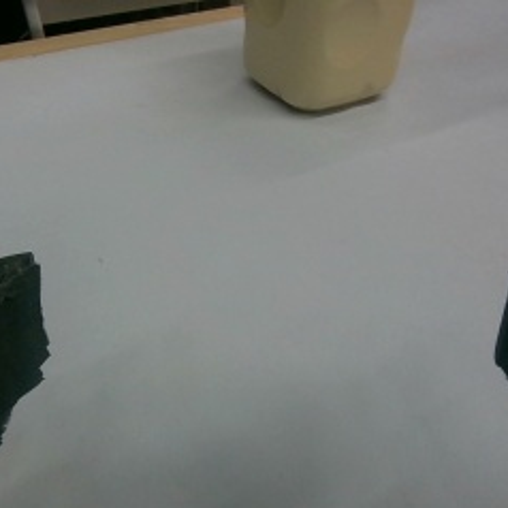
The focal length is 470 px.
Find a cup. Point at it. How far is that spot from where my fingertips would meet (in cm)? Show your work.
Where the fingertips would meet: at (265, 287), depth ~ 11.4 cm
Cup: at (329, 48), depth ~ 25.9 cm
Forward = object depth - fingertip depth = 25.9 - 11.4 = 14.5 cm
Right of the fingertips ~ 4.8 cm
Down from the fingertips ~ -12.4 cm
Total distance = sqrt(forward**2 + right**2 + down**2) = sqrt(14.5**2 + 4.8**2 + (-12.4)**2) = 19.7 cm
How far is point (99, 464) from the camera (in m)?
0.138
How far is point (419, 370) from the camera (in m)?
0.162
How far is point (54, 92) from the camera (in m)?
0.315
